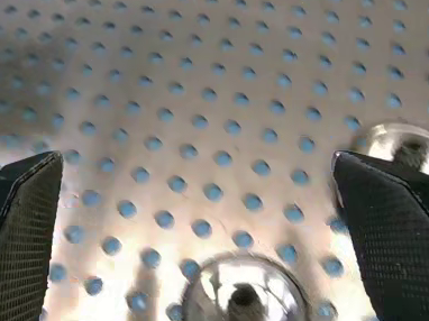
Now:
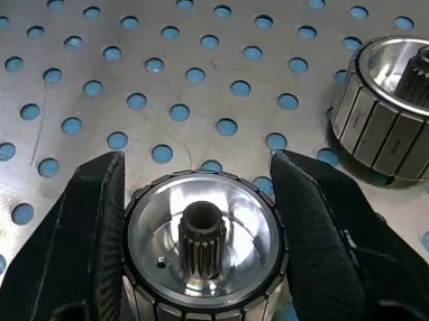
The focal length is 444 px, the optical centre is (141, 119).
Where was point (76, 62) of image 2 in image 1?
[124, 152]
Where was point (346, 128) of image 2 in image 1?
hidden
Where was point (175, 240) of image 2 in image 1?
[225, 310]
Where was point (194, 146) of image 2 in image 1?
[228, 221]
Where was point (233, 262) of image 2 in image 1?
out of view
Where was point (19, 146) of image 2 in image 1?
[85, 228]
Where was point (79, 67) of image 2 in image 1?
[127, 157]
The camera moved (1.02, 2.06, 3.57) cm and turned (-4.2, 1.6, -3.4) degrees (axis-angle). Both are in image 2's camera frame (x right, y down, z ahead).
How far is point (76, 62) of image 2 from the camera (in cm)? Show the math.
Match in image 1: (124, 152)
Lens distortion: small
With the camera's turn undone = (124, 152) rotated by (4.2, -1.6, 3.4) degrees = (111, 118)
Parallax in y = 118 − 62 = 56 px
Pixels from centre = 118 − 119 = -1 px
Depth = (focal length × move down − pixels from centre × move ahead) / parallax = (444 × 2.06 − (-1) × 3.57) / 56 = (914.64 − (-3.57)) / 56 = 918.21 / 56 = 16.4 cm
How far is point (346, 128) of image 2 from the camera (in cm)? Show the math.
Match in image 1: hidden, so can't triangulate
Estimated depth ≈ 13.1 cm
